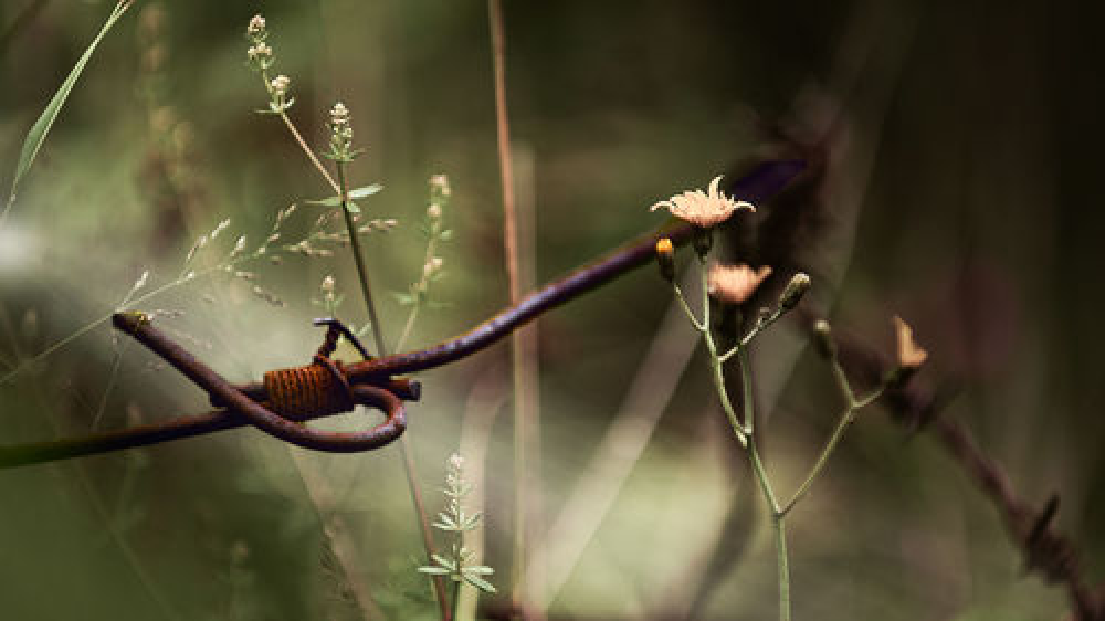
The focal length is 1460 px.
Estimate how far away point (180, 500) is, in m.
0.449
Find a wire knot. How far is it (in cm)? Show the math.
Position in the image: (308, 392)
Opposite edges: (266, 390), (350, 394)
Span in pixels = √((350 − 266)² + (394 − 390)²) = 84 px
Real span ≈ 1.9 cm
Depth = focal length × real span ÷ span in pixels = 1460 × 1.9 ÷ 84 = 33.0 cm
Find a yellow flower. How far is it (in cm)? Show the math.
Position in the image: (703, 206)
Opposite edges: (650, 208), (752, 206)
Span in pixels = √((752 − 650)² + (208 − 206)²) = 102 px
Real span ≈ 2.2 cm
Depth = focal length × real span ÷ span in pixels = 1460 × 2.2 ÷ 102 = 31.5 cm
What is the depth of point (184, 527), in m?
0.441
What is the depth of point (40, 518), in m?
0.344
